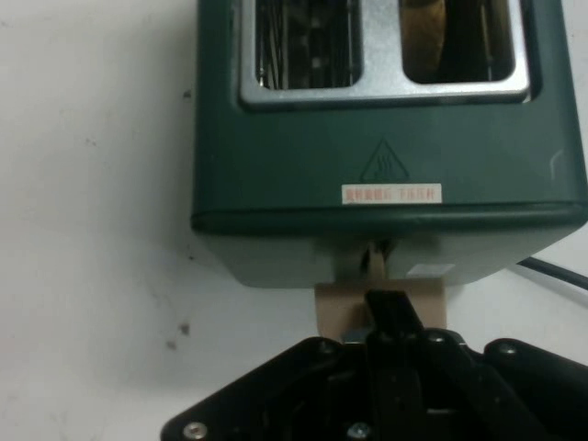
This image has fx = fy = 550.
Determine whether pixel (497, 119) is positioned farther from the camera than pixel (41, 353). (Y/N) N.
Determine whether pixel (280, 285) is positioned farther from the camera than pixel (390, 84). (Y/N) Y.
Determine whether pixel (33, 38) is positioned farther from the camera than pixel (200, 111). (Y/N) Y.
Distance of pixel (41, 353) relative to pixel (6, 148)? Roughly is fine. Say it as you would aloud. Thirteen centimetres.
